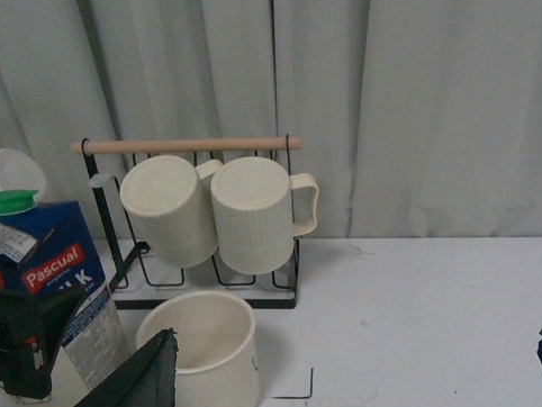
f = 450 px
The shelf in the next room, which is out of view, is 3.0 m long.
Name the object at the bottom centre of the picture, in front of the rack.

A white cup

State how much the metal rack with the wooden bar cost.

Can't tell from the photo.

what depth is the white worktop @ (x=439, y=315) at

47.3 cm.

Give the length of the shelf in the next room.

3.0 m

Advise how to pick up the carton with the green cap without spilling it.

Grip it gently around its sides and keep it upright, without squeezing hard.

